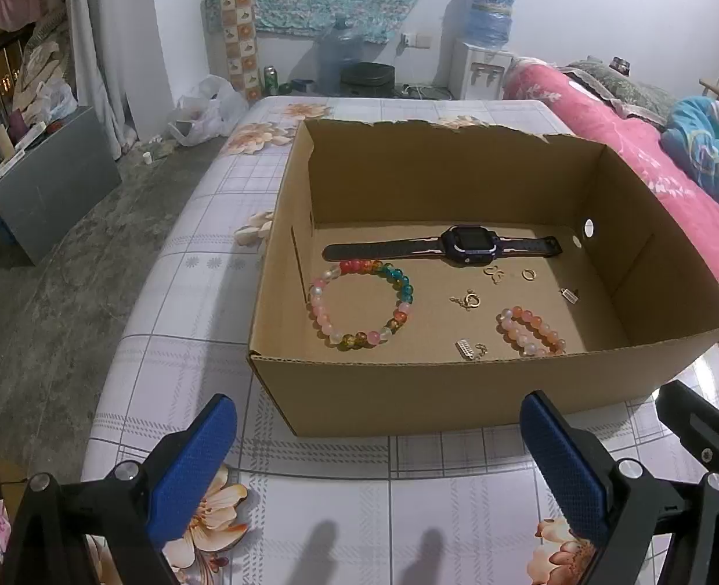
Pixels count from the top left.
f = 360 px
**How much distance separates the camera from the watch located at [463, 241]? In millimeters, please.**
308 mm.

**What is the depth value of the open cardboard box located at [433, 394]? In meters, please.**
0.158 m.

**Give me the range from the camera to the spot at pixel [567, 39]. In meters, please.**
1.430 m.

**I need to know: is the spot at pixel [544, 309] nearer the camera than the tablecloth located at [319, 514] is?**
No.

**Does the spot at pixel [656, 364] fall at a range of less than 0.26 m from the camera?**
Yes.

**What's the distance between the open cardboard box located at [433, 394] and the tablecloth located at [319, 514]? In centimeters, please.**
11.1 cm.

